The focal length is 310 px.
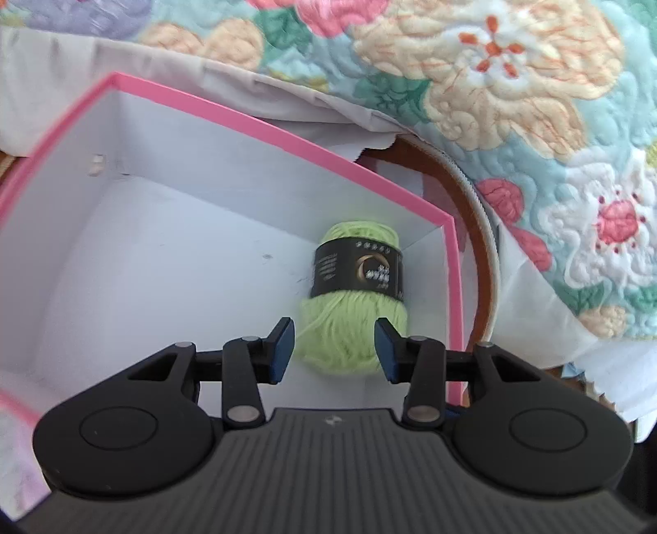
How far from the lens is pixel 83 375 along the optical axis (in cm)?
15.1

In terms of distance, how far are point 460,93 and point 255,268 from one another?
0.207 meters

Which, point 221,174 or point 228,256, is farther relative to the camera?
point 228,256

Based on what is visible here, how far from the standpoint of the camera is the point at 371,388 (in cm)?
24.2

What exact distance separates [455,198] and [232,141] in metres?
0.187

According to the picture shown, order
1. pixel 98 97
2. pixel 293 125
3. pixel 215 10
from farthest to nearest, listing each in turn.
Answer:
pixel 293 125 > pixel 215 10 > pixel 98 97

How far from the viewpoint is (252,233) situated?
266mm

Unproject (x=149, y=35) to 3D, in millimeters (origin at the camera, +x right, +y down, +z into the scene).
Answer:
(-143, -172, 162)

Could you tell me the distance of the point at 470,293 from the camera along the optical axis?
0.279 m

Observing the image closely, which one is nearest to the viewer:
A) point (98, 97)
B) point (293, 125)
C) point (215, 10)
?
point (98, 97)

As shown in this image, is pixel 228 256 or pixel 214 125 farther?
pixel 228 256

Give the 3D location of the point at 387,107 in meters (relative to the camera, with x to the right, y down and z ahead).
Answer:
(0.043, -0.113, 0.217)

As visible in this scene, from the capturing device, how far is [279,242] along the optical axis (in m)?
0.274

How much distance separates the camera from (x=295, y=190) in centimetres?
22.9

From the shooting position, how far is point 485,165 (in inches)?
8.02

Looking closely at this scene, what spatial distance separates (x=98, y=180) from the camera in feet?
0.629

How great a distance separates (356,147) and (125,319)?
9.60 inches

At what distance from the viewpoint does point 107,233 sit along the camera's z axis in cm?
20.1

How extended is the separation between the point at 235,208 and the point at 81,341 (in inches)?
6.77

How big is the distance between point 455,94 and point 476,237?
0.131 meters

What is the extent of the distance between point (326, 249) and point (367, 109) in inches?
4.66

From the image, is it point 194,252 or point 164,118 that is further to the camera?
point 194,252

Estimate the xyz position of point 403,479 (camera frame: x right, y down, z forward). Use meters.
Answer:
(0.013, 0.040, 0.043)
